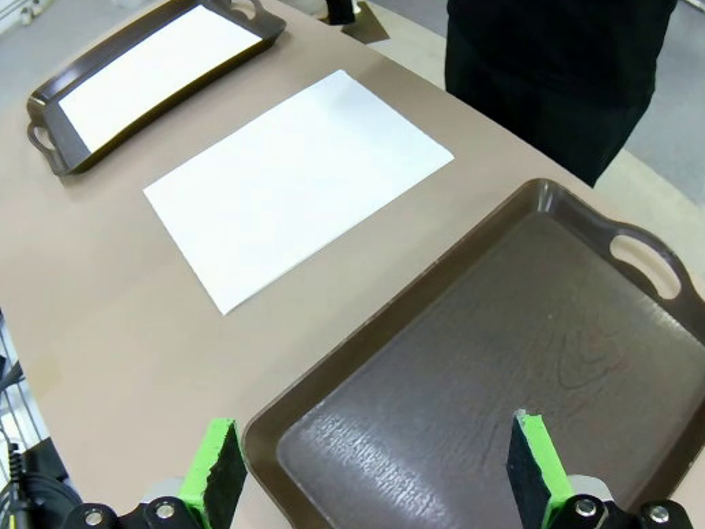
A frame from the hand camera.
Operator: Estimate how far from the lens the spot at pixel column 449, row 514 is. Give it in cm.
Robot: 33.9
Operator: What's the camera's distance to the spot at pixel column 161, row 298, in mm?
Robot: 478
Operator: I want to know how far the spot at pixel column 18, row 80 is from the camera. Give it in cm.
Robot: 257.1
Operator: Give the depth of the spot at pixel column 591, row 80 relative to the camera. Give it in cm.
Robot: 59.5
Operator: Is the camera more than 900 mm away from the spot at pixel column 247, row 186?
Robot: No
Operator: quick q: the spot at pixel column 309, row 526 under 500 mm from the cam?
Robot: Yes
